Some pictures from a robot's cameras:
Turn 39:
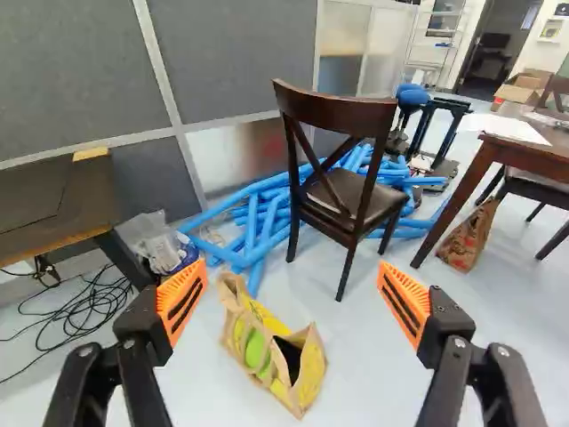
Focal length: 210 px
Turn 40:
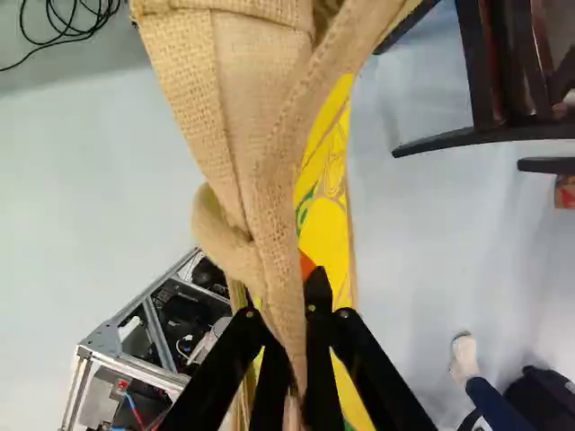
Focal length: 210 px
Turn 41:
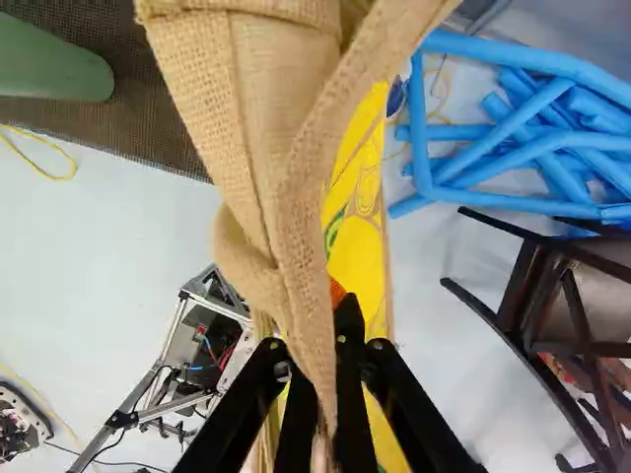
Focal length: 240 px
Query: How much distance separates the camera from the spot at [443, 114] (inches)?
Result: 36.3 in
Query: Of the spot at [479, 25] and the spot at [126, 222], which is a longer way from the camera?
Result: the spot at [126, 222]
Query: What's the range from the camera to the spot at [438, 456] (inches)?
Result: 3.1 in
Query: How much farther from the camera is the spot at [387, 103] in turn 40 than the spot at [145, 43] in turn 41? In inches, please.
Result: 17.2 in
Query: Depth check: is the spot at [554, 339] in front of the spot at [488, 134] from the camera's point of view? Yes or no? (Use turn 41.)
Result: yes
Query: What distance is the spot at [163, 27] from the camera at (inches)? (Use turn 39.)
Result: 32.3 in
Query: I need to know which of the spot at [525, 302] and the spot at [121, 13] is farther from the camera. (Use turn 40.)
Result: the spot at [525, 302]
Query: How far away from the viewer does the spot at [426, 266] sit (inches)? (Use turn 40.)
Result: 37.3 in
